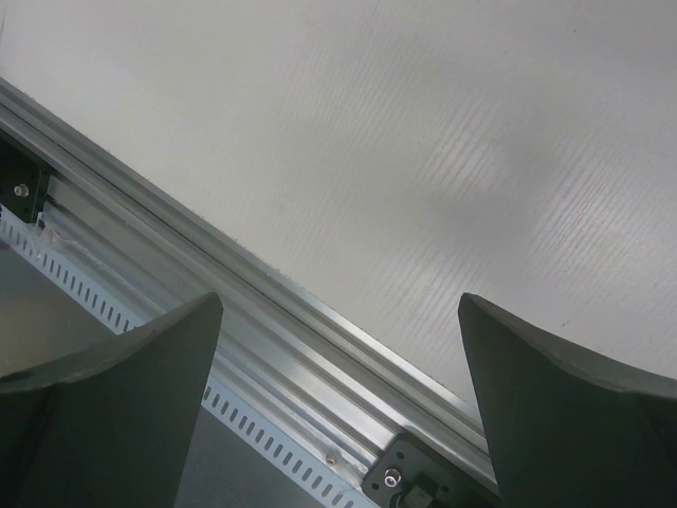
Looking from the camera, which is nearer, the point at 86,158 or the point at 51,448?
the point at 51,448

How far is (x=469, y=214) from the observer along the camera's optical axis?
27.2cm

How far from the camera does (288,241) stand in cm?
32.7

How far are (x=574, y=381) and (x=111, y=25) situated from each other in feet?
1.381

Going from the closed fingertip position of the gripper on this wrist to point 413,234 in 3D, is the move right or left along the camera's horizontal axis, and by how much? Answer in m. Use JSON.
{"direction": "right", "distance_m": 0.052}

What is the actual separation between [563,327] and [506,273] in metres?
0.049

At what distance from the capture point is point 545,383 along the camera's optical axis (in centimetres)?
8.8

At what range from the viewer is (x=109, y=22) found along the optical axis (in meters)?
0.346

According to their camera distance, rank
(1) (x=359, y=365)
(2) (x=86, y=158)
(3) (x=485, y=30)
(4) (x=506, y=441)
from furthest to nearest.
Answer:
(2) (x=86, y=158) > (1) (x=359, y=365) > (3) (x=485, y=30) > (4) (x=506, y=441)

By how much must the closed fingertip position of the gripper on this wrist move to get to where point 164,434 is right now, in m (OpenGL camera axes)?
(-0.044, -0.027, 0.044)

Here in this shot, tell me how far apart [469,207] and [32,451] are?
0.255 metres

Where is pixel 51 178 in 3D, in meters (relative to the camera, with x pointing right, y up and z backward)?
(-0.291, 0.082, -0.413)

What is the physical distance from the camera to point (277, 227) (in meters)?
0.328

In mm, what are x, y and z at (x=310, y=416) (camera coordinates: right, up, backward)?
(-25, -135, -354)

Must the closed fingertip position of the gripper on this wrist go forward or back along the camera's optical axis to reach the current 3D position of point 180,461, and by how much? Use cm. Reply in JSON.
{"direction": "back", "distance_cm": 3.3}

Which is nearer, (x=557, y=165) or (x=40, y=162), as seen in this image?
(x=557, y=165)

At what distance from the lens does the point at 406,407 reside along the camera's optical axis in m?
0.322

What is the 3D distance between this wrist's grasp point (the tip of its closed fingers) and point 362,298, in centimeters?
16.6

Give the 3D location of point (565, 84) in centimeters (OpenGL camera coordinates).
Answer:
(13.1, 10.2, -23.7)

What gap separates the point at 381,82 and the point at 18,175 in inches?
14.89

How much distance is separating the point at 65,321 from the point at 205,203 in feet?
0.798

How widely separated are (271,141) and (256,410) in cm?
23.6

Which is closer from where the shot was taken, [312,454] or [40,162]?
[312,454]

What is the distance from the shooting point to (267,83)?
30.5 centimetres

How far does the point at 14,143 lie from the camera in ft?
1.338

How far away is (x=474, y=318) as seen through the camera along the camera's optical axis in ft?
0.446

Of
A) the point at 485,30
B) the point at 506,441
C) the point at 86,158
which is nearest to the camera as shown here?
the point at 506,441
